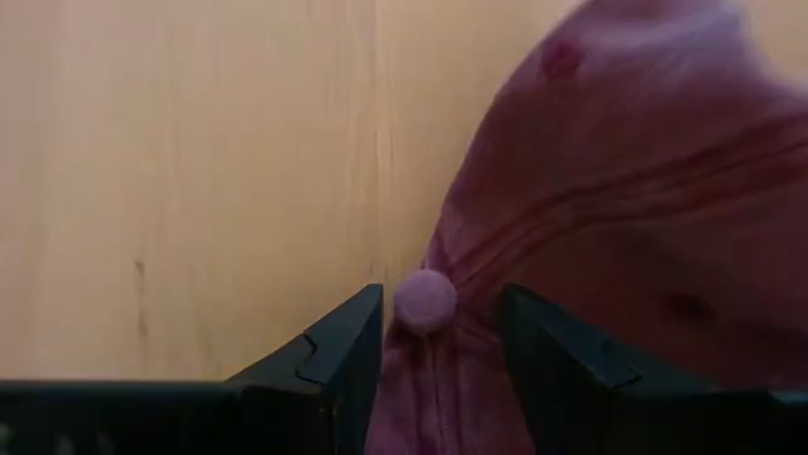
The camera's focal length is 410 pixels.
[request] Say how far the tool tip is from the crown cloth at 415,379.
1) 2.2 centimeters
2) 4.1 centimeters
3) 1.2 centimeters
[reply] 1)
